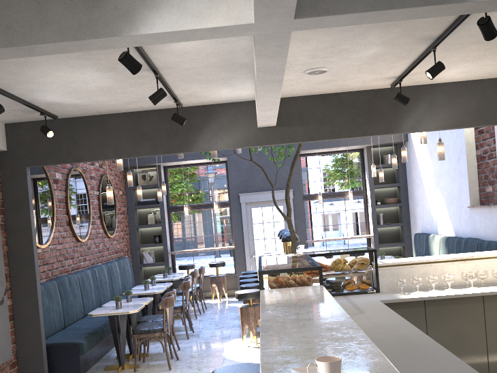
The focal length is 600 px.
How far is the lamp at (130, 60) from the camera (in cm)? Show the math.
Opposite edges: (122, 52), (138, 72)
Actual span: about 16.6 cm
Span in the image = sqrt((138 - 122)^2 + (72 - 52)^2) = 26 px
Depth = focal length * actual span / span in the image = 600 * 16.6 / 26 = 383.1 cm
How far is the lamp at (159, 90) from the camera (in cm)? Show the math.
Opposite edges: (158, 75), (150, 100)
Actual span: about 21.7 cm
Span in the image = sqrt((158 - 150)^2 + (100 - 75)^2) = 26 px
Depth = focal length * actual span / span in the image = 600 * 21.7 / 26 = 500.8 cm
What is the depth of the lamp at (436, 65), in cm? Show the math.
Opposite edges: (436, 48), (427, 77)
Actual span: about 24.2 cm
Span in the image = sqrt((436 - 427)^2 + (77 - 48)^2) = 30 px
Depth = focal length * actual span / span in the image = 600 * 24.2 / 30 = 484.0 cm
